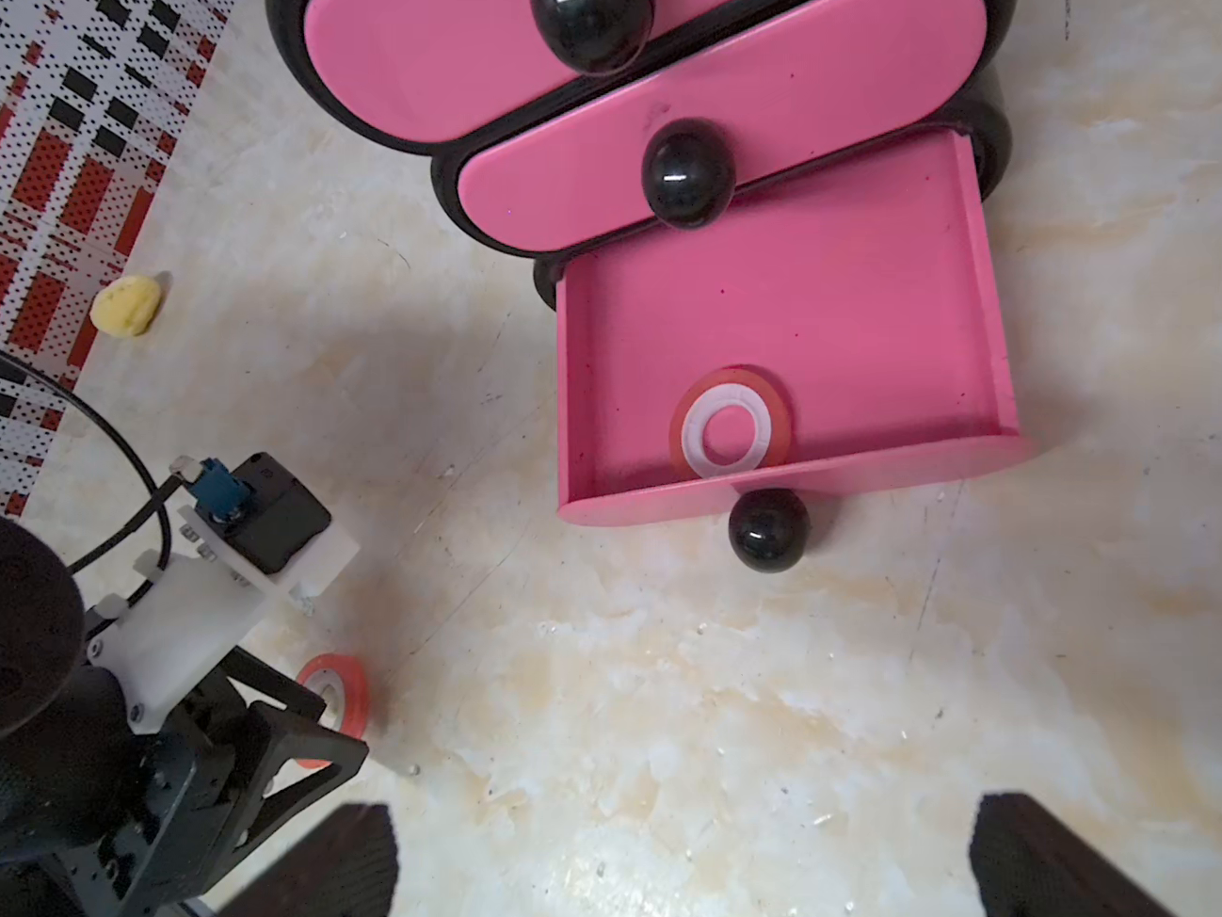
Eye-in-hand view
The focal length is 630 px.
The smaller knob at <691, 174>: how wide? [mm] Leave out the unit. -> 30
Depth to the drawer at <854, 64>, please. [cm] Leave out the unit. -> 18.7
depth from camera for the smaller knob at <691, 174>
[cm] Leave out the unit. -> 19.9
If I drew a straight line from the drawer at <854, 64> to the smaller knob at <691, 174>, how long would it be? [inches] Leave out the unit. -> 2.2
